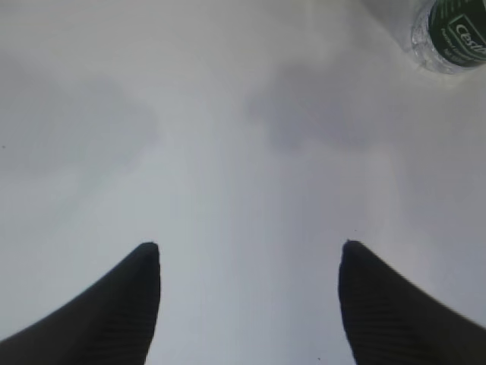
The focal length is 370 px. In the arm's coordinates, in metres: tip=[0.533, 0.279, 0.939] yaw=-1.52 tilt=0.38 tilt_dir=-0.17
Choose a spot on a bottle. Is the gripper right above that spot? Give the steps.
Bottle: at (449, 26)
Spot straight below the gripper: (228, 213)
Gap right in the image ≈ 0.141 m
Gap up in the image ≈ 0.126 m
Image right, in the arm's axes = (cos(yaw), sin(yaw)) = (cos(-1.52), sin(-1.52)) = (0.051, -0.999)
Image up, in the arm's axes = (-sin(yaw), cos(yaw)) = (0.999, 0.051)
Move = gap right × image right + gap up × image up = 0.141 × (0.051, -0.999) + 0.126 × (0.999, 0.051) = (0.133, -0.134) m
Target = tip + move = (0.533, 0.279) + (0.133, -0.134) = (0.666, 0.145) m
Length of the move = √(0.133² + (-0.134)²) = 0.189 m
Lined up (within 0.02 m)? 0.189 ≥ 0.02, so no
